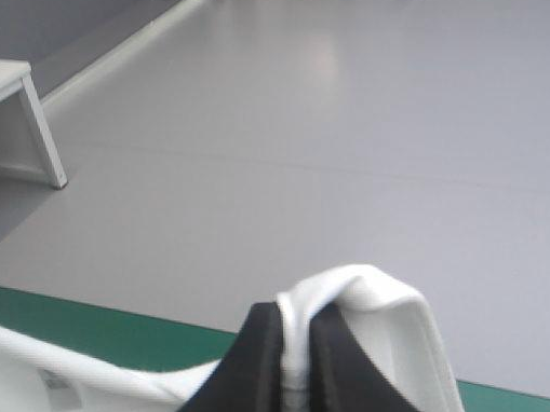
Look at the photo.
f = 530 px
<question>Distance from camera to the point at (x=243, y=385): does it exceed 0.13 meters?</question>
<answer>No</answer>
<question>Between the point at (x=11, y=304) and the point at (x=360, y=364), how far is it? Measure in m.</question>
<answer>I'd say 0.871 meters.</answer>
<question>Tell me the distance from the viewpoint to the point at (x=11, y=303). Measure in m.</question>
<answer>Maybe 0.844 meters.</answer>
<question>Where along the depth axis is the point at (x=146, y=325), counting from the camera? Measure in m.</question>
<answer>About 0.787 meters.</answer>
